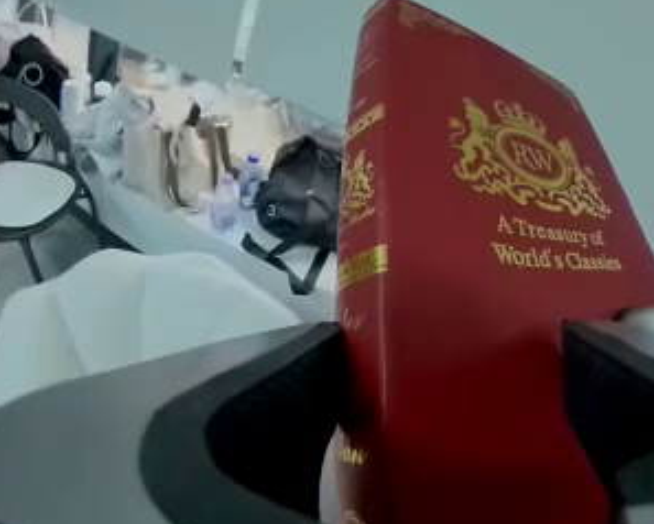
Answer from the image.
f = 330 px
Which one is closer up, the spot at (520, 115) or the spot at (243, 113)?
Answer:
The spot at (520, 115), by the look of it.
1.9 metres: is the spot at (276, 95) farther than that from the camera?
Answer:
nope
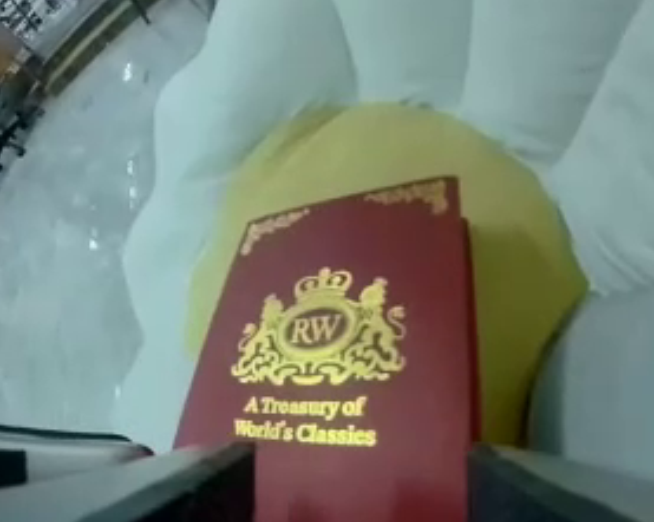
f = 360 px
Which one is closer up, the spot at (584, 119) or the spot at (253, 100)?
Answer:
The spot at (584, 119), by the look of it.
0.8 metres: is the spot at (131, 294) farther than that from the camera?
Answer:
nope
